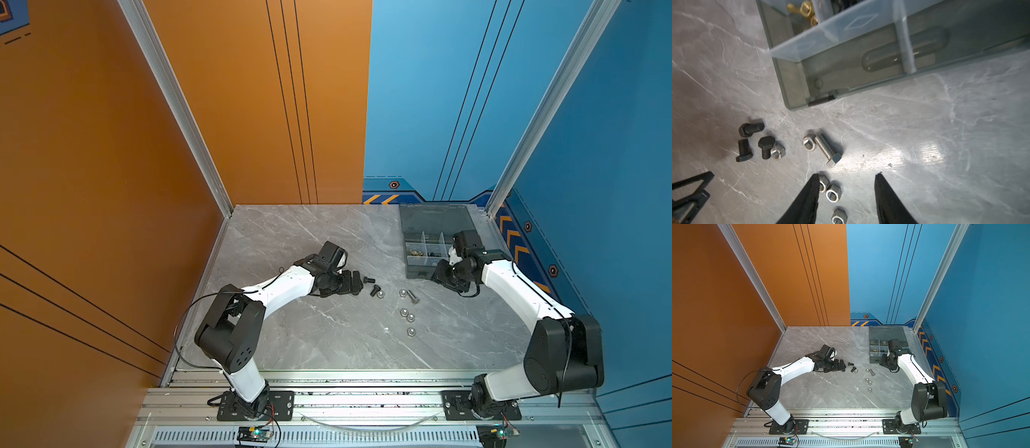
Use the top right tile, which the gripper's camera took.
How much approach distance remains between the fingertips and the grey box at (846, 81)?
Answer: approx. 4.5 in
